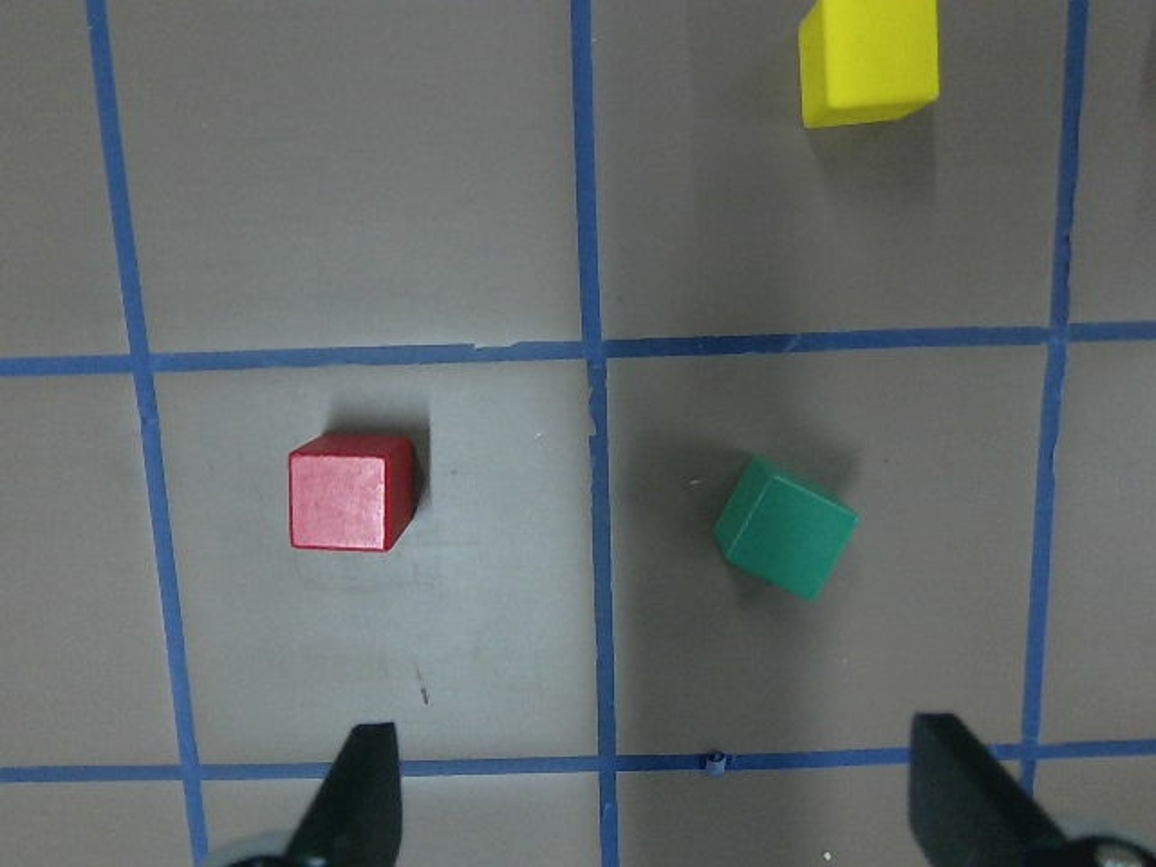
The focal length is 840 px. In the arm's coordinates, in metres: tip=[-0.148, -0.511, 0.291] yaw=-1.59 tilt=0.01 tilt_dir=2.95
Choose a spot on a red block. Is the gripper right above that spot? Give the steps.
Red block: pixel (351, 479)
Spot straight below the gripper: (610, 476)
Error right in the picture ≈ -0.124 m
Error up in the picture ≈ 0.010 m
Picture right, in the arm's axes = (cos(yaw), sin(yaw)) = (cos(-1.59), sin(-1.59)) = (-0.019, -1.000)
Picture up, in the arm's axes = (-sin(yaw), cos(yaw)) = (1.000, -0.019)
Move = error right · picture right + error up · picture up = -0.124 · (-0.019, -1.000) + 0.010 · (1.000, -0.019) = (0.012, 0.124) m
Goal = tip + move = (-0.148, -0.511) + (0.012, 0.124) = (-0.136, -0.387) m
Length of the move = √(0.012² + 0.124²) = 0.125 m
Lined up (within 0.02 m)? 0.125 ≥ 0.02, so no
